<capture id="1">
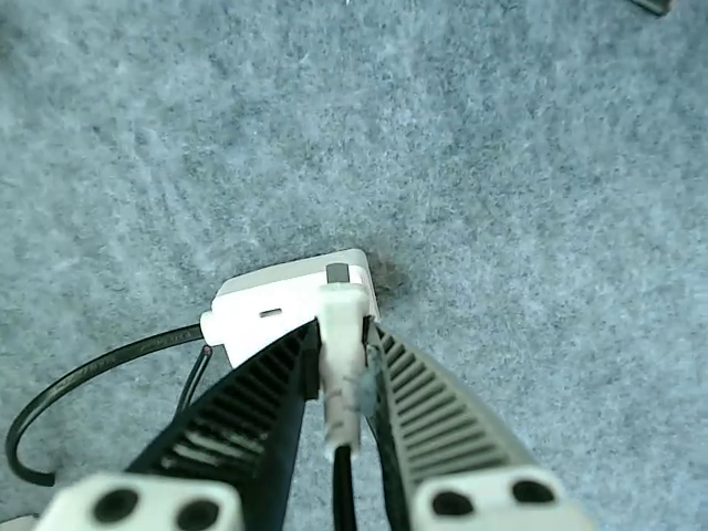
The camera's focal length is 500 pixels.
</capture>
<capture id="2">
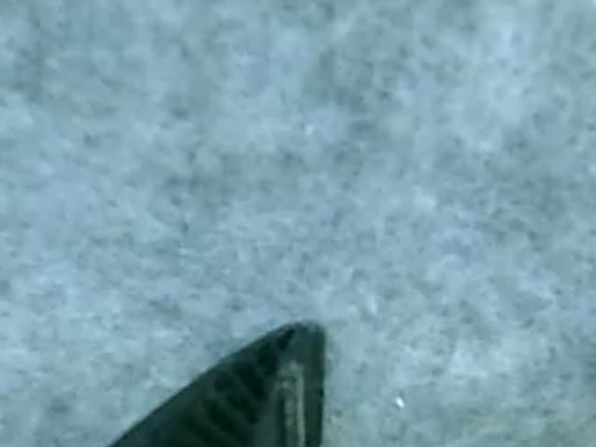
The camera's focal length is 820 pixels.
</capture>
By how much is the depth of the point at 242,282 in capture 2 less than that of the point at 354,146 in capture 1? 4.3 centimeters
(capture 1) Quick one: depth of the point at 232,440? 9.1 centimeters
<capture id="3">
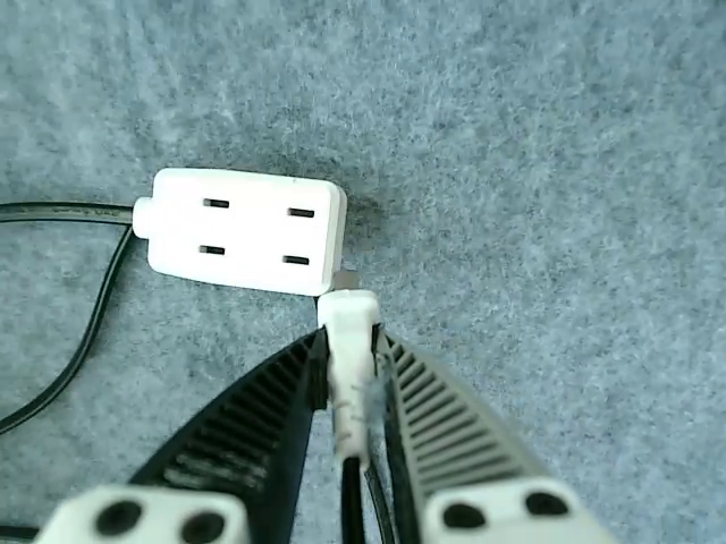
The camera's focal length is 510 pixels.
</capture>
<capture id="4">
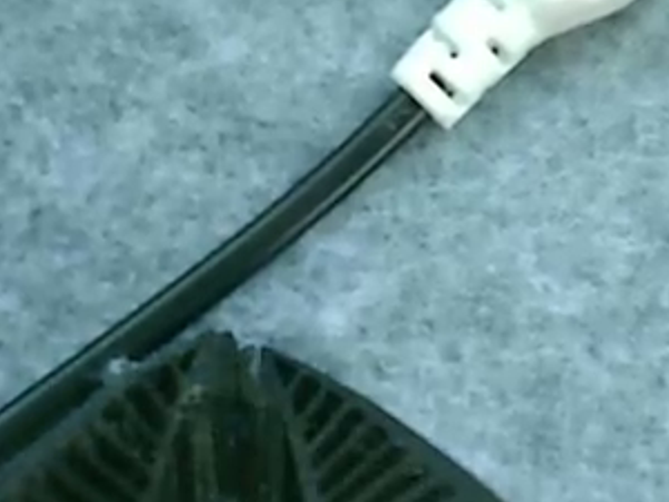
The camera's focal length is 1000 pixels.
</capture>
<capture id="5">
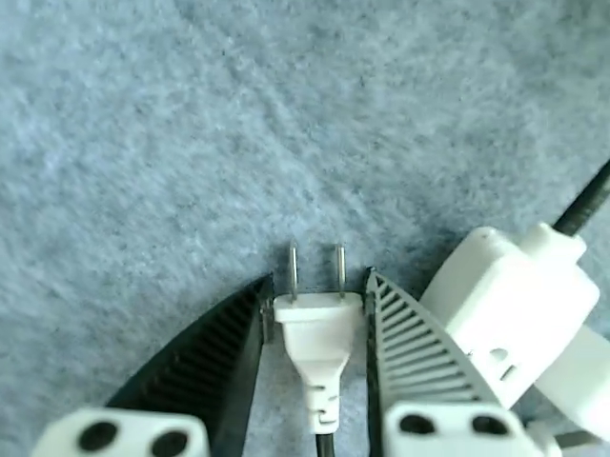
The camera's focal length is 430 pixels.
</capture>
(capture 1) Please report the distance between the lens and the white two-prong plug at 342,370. 12.9 centimeters
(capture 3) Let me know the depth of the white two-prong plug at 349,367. 13.0 centimeters
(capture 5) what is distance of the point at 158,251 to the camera 13.6 centimeters
